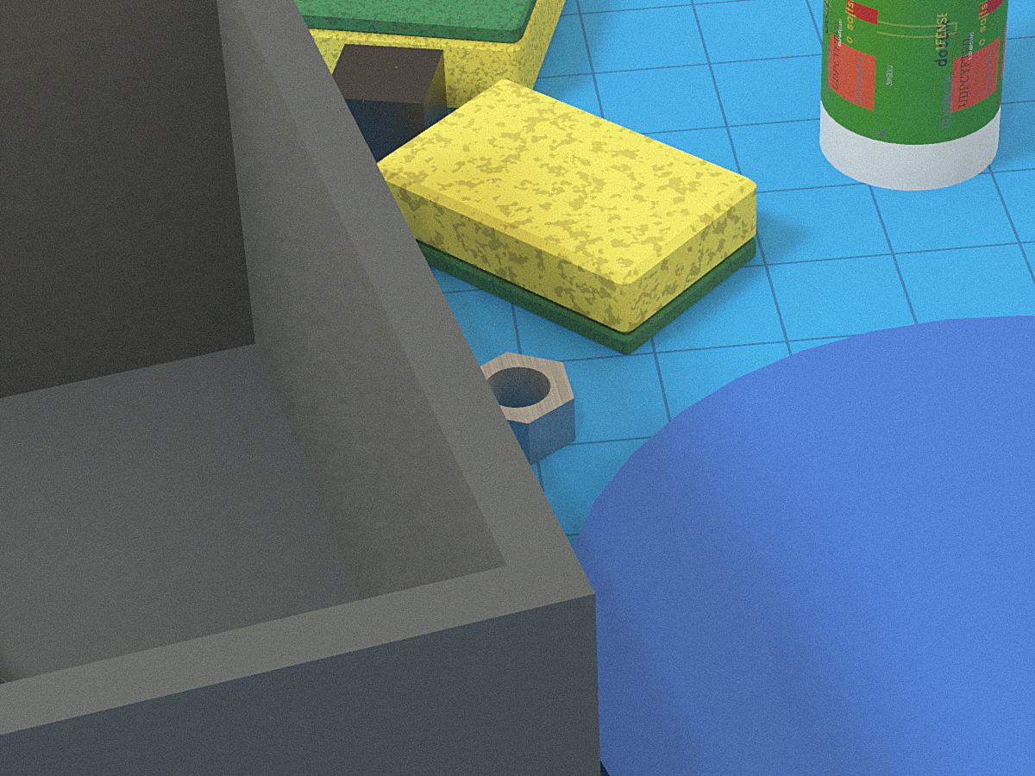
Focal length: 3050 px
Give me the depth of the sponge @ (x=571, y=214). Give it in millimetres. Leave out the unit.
790
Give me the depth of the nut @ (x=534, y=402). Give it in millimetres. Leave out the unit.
763
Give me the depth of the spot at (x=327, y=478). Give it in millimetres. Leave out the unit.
717
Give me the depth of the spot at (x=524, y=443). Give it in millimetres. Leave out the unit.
744
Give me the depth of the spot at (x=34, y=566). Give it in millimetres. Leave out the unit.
721
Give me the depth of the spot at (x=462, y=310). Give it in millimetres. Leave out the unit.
800
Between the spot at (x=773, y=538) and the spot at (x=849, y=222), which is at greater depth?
spot at (x=849, y=222)
